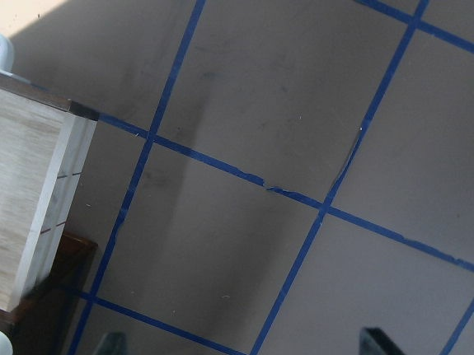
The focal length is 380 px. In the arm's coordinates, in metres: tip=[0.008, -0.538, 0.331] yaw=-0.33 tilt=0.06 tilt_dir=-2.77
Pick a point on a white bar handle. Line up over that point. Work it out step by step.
White bar handle: pixel (6, 57)
Spot straight below the gripper: (235, 206)
Error right in the image ≈ -0.194 m
Error up in the image ≈ 0.158 m
Image right, in the arm's axes = (cos(yaw), sin(yaw)) = (cos(-0.33), sin(-0.33)) = (0.946, -0.324)
Image up, in the arm's axes = (-sin(yaw), cos(yaw)) = (0.324, 0.946)
Move = error right * image right + error up * image up = -0.194 * (0.946, -0.324) + 0.158 * (0.324, 0.946) = (-0.132, 0.212) m
New position = tip + move = (0.008, -0.538) + (-0.132, 0.212) = (-0.124, -0.326) m
Distance to move = sqrt((-0.132)^2 + 0.212^2) = 0.250 m
Lined up to begin with (within 0.02 m)? 0.250 >= 0.02, so no
